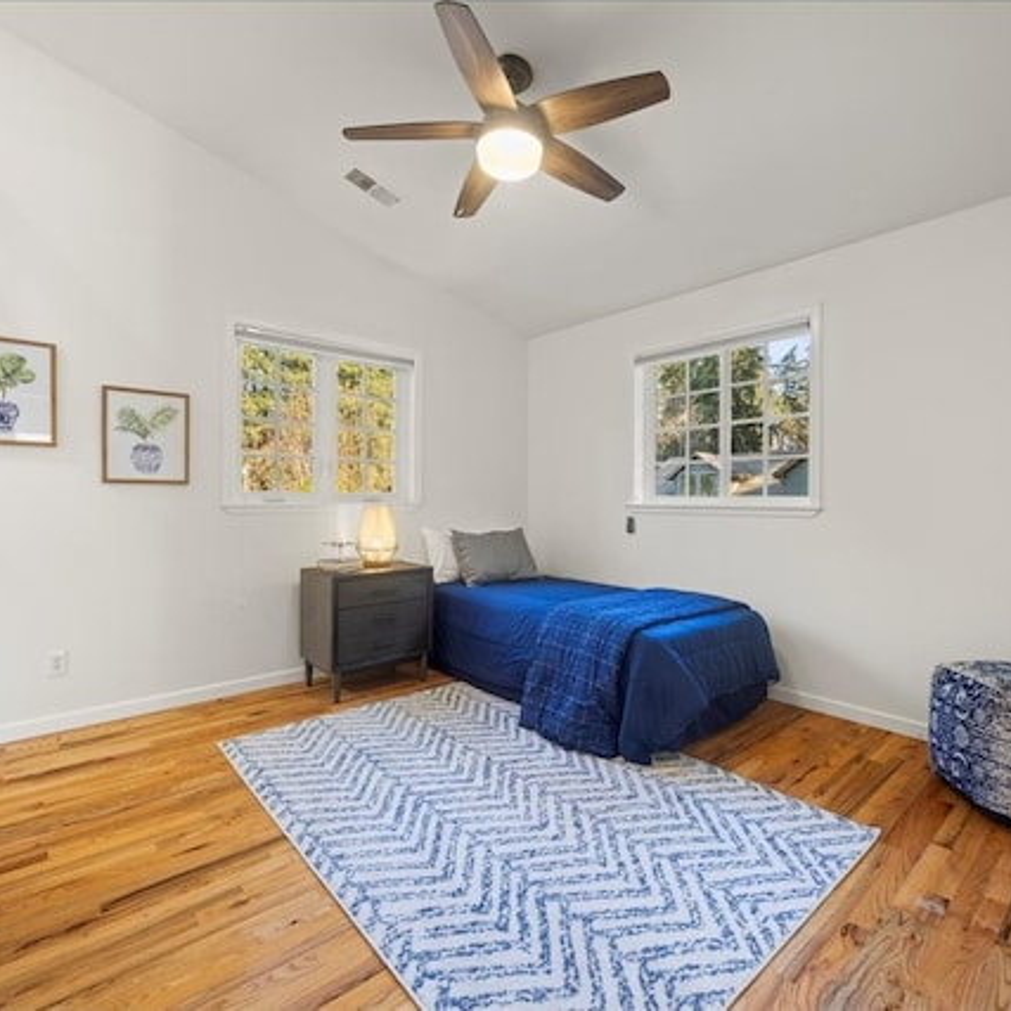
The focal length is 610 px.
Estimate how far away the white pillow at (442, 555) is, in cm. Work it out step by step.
Edges: (435, 527), (448, 583)
Physical size ≈ 39.0 cm
Apparent size = √((448 − 435)² + (583 − 527)²) = 57 px
Distance = focal length × physical size / apparent size = 610 × 39.0 / 57 = 417.4 cm
